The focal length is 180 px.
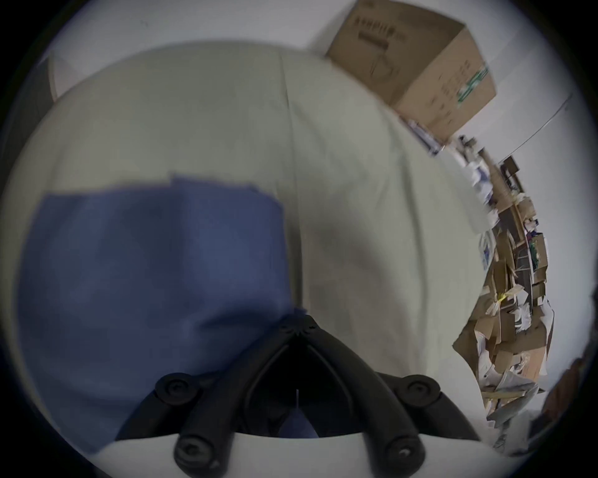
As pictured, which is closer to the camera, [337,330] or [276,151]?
[337,330]

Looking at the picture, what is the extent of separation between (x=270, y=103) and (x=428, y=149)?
474 millimetres

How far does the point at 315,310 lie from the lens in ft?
0.41

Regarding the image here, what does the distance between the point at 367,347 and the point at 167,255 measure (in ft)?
0.59

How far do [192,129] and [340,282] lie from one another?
209 millimetres

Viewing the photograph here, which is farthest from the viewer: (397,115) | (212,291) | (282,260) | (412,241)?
(397,115)

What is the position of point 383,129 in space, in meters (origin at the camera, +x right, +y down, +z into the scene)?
(0.178, -0.233, 0.298)

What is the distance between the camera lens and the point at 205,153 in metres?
0.13

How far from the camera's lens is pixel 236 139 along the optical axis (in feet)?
0.50

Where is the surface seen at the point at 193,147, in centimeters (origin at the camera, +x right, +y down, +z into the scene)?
(-10.0, -8.7, 13.2)

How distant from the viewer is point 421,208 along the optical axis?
224mm

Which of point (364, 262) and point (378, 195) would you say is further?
point (378, 195)

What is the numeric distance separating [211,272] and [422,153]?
0.51 meters

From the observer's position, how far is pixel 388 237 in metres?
0.17

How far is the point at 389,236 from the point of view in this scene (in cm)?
17.2

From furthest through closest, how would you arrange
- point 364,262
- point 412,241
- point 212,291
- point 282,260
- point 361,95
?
point 361,95 > point 412,241 > point 364,262 > point 282,260 > point 212,291

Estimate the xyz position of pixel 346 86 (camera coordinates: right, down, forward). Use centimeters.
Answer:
(13.4, -43.6, 36.8)

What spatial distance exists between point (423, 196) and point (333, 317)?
25.0 cm

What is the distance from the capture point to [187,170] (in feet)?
0.40

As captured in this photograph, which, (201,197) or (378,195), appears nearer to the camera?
(201,197)

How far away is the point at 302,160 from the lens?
168 mm

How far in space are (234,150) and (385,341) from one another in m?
0.23

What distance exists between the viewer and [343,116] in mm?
251
